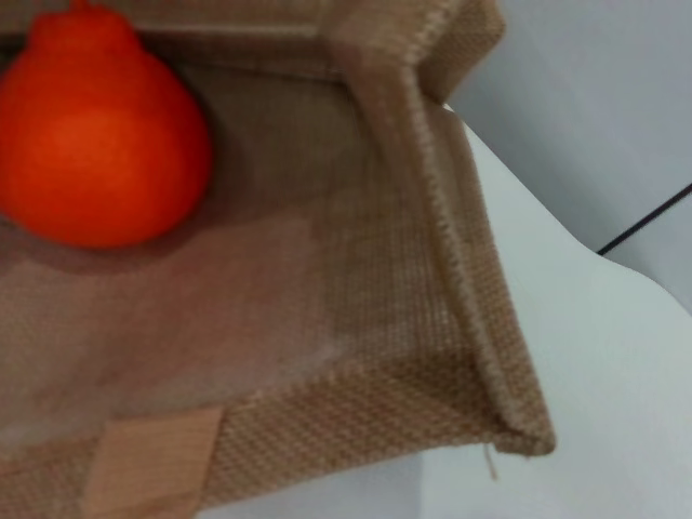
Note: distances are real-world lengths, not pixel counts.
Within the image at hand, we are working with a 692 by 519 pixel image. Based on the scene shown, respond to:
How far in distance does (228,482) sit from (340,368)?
3.9 centimetres

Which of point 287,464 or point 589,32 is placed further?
point 589,32

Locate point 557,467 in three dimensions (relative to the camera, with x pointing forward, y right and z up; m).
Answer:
(0.288, 0.089, -0.090)

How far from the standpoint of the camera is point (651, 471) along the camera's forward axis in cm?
30.1

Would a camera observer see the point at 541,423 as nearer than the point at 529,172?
Yes

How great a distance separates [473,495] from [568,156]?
20.6cm

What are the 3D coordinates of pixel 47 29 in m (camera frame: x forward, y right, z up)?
(0.220, -0.102, 0.077)

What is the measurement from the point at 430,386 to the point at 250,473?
47 millimetres

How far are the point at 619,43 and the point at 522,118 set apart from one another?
0.234ft

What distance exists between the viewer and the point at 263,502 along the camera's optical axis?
0.806 ft

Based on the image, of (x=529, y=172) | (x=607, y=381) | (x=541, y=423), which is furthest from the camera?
(x=529, y=172)

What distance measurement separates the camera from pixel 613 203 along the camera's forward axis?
377 millimetres

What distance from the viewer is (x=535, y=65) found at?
363mm

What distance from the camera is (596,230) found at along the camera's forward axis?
394mm

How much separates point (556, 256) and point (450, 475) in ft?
0.43

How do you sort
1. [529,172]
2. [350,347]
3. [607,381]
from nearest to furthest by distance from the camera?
[350,347] < [607,381] < [529,172]

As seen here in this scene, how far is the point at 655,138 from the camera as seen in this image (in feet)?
1.12

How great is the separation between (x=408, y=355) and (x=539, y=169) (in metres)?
0.26

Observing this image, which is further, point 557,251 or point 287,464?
point 557,251

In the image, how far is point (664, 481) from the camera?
0.985 feet

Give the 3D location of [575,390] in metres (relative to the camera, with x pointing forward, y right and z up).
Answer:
(0.309, 0.104, -0.061)

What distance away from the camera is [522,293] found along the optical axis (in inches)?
12.79

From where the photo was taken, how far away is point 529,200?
1.163 ft
